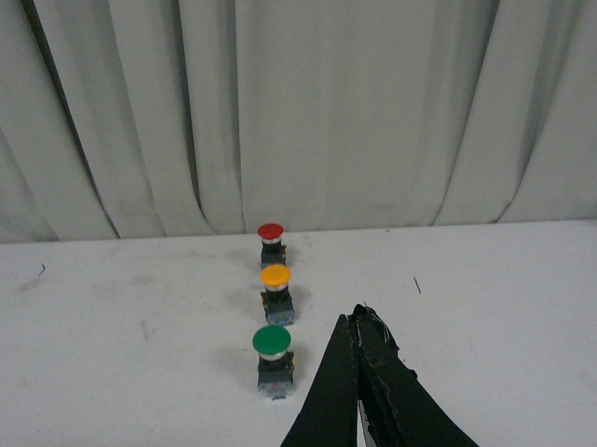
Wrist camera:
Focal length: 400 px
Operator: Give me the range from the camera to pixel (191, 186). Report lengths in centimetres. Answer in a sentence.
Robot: The camera sees pixel (191, 186) at a depth of 64.3cm.
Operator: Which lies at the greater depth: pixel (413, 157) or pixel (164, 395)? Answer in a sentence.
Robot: Of the two, pixel (413, 157) and pixel (164, 395), the farther is pixel (413, 157).
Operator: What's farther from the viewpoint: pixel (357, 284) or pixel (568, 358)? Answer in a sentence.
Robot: Of pixel (357, 284) and pixel (568, 358), the one with the larger depth is pixel (357, 284).
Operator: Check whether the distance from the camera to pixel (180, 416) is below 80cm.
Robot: yep
